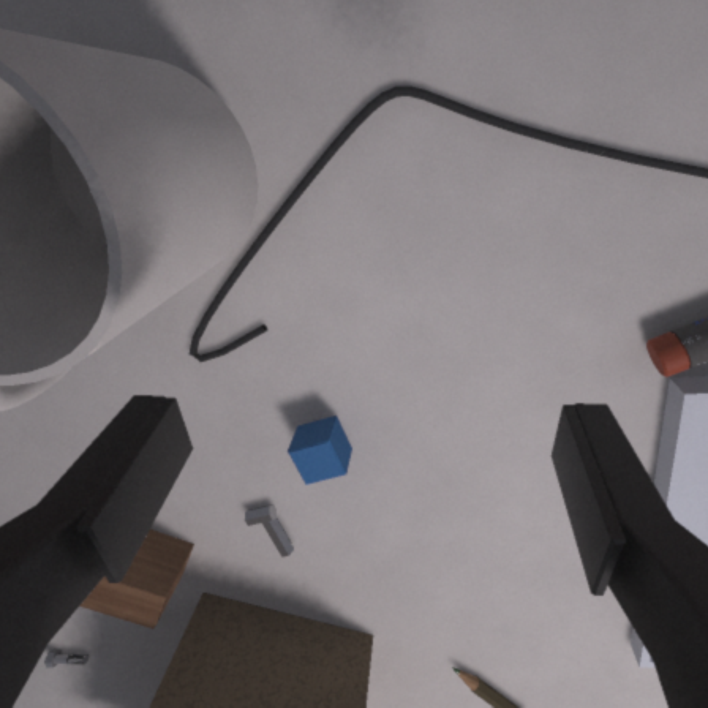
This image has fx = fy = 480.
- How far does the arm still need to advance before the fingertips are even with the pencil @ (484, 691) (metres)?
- Roughly 0.069 metres
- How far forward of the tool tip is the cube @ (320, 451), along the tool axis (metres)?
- Roughly 0.086 metres
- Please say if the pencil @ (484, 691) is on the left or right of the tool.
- Right
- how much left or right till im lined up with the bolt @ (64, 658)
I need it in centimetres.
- 22.6 centimetres left
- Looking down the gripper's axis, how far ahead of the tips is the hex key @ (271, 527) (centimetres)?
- Roughly 9.1 centimetres
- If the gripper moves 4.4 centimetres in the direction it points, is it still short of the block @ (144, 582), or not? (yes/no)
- Yes
